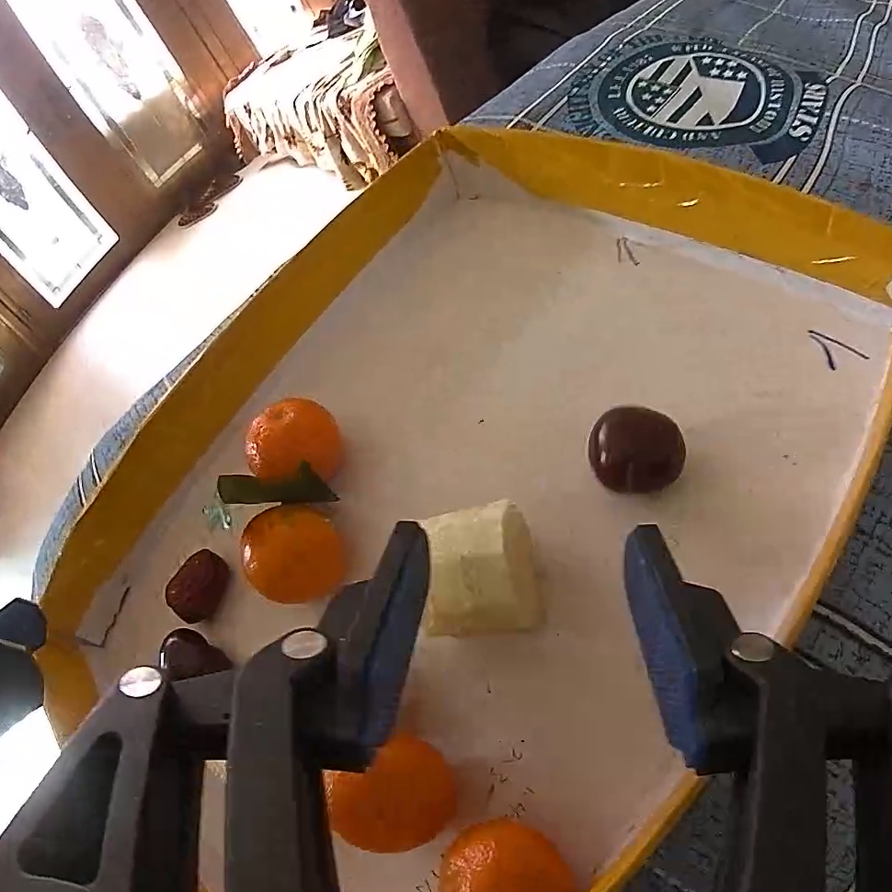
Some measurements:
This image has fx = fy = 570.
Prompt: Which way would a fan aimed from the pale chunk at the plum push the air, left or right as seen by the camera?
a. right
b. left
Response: a

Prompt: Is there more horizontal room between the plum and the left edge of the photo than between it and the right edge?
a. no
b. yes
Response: b

